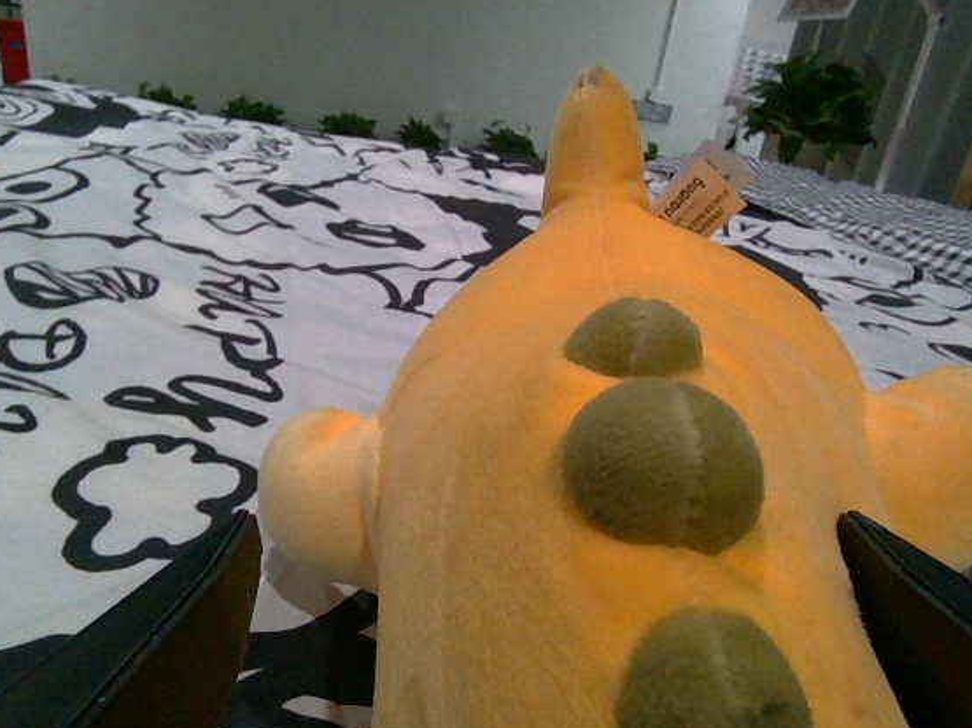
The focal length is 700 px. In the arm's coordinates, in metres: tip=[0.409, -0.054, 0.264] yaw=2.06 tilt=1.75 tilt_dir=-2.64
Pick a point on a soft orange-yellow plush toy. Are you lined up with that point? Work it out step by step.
Soft orange-yellow plush toy: pixel (484, 550)
Going straight down, the gripper lands at: (538, 538)
Offset right in the image ≈ -0.009 m
Offset up in the image ≈ -0.012 m
Image right, in the arm's axes = (cos(yaw), sin(yaw)) = (cos(2.06), sin(2.06)) = (-0.470, 0.883)
Image up, in the arm's axes = (-sin(yaw), cos(yaw)) = (-0.883, -0.470)
Move = offset right × image right + offset up × image up = -0.009 × (-0.470, 0.883) + (-0.012) × (-0.883, -0.470) = (0.015, -0.002) m
Goal = tip + move = (0.409, -0.054) + (0.015, -0.002) = (0.424, -0.056) m
Distance to move = √(0.015² + (-0.002)²) = 0.015 m
Lined up (within 0.02 m)? 0.015 < 0.02, so yes
